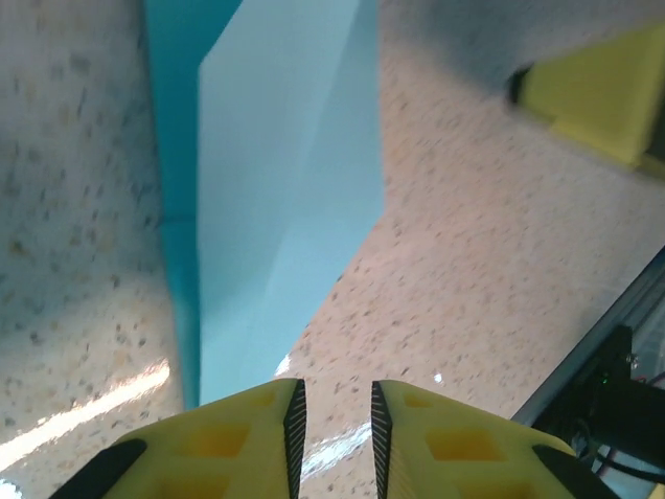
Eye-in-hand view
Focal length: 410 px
nearer the camera? the surface at (407,378) or the surface at (458,441)
Answer: surface at (458,441)
Estimate depth: the surface at (588,59). I need it in millimetres. A rough figure will do. Number only.
Answer: 118
what depth is the surface at (571,146) at
I need it in millimetres. A rough figure will do. Number only.
Answer: 301
